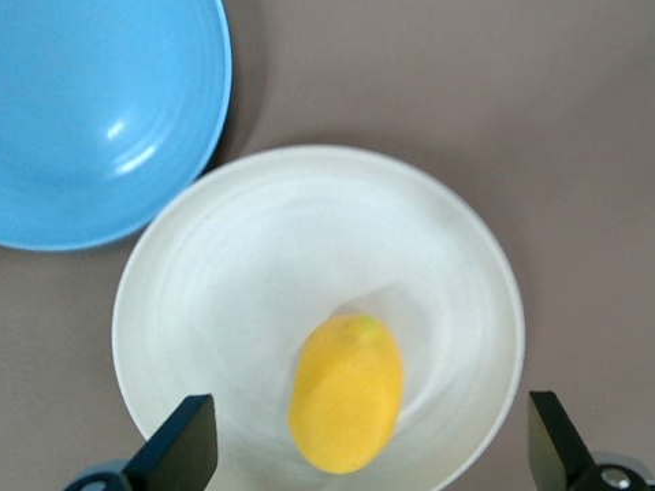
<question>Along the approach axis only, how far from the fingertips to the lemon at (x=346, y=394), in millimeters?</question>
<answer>~84 mm</answer>
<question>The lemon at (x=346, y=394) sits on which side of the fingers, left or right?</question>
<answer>left</answer>
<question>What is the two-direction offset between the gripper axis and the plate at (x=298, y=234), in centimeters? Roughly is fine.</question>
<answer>left: 5 cm, then up: 3 cm</answer>
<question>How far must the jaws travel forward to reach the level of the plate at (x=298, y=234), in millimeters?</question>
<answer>~126 mm</answer>
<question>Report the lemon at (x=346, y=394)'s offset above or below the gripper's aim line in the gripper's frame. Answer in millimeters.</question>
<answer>down: 39 mm</answer>
